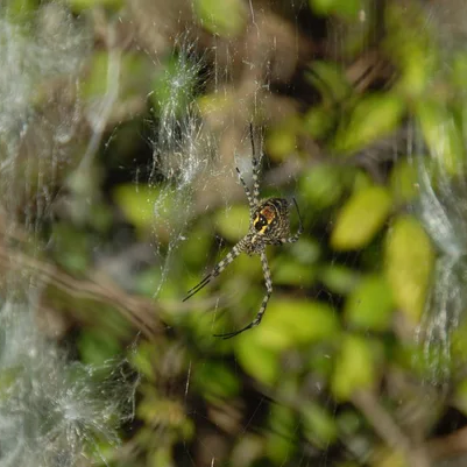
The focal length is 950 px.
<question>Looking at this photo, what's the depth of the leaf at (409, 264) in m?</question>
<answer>Approximately 0.293 m.</answer>
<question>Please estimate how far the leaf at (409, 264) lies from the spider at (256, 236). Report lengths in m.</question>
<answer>Approximately 0.051 m.</answer>
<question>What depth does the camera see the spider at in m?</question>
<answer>Approximately 0.276 m.</answer>
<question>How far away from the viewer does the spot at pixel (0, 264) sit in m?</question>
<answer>Approximately 0.304 m.</answer>
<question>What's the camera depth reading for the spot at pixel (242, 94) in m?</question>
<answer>Approximately 0.264 m.</answer>
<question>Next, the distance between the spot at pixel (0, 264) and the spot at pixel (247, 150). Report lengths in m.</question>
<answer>Approximately 0.092 m.</answer>
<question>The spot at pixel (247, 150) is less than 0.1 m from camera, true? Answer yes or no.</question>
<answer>No.</answer>
